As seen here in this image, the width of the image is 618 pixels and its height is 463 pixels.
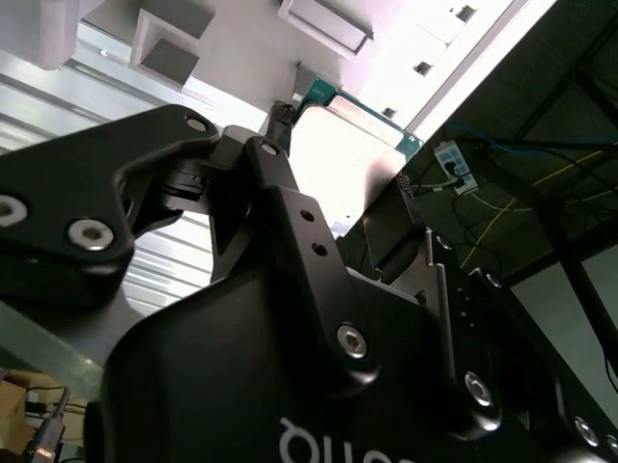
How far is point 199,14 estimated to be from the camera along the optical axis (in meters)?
0.231

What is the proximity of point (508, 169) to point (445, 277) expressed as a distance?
53.36 inches

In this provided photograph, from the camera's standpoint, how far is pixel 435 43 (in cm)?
24.8

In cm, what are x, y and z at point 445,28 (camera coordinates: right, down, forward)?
(8.8, -12.8, 24.1)

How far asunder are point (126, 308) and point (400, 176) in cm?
11.5

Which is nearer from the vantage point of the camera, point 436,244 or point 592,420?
point 592,420

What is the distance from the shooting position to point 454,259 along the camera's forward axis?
11.9 cm

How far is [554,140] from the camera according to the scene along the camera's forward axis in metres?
1.194

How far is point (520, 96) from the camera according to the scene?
3.617 ft

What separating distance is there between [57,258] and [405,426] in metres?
0.064

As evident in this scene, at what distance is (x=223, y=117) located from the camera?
0.986 ft

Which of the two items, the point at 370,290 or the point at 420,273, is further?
the point at 420,273

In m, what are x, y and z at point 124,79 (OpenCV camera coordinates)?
(-0.136, -0.112, 0.282)

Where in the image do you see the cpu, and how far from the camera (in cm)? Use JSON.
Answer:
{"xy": [338, 155], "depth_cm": 14.3}

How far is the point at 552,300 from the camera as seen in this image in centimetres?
152.8

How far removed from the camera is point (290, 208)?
8.9 centimetres

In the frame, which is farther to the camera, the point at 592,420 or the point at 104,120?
the point at 104,120

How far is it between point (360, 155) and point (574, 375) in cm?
9.4
